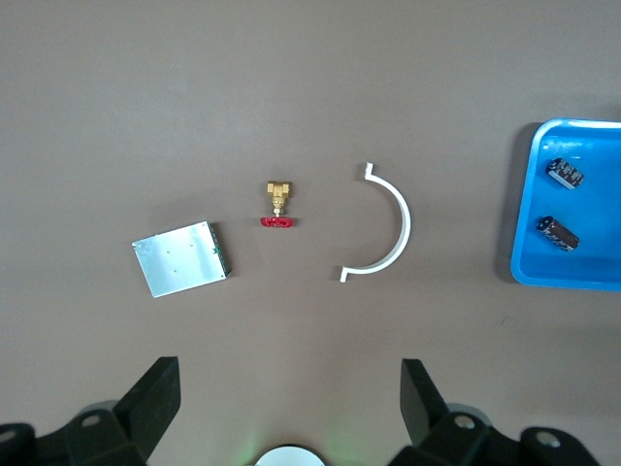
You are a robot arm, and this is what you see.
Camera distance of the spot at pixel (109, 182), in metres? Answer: ~0.621 m.
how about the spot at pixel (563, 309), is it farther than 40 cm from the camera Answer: Yes.
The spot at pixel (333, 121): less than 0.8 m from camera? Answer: Yes.
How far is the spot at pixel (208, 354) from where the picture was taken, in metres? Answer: ~0.682 m.
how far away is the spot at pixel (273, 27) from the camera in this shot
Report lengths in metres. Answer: ~0.568 m.
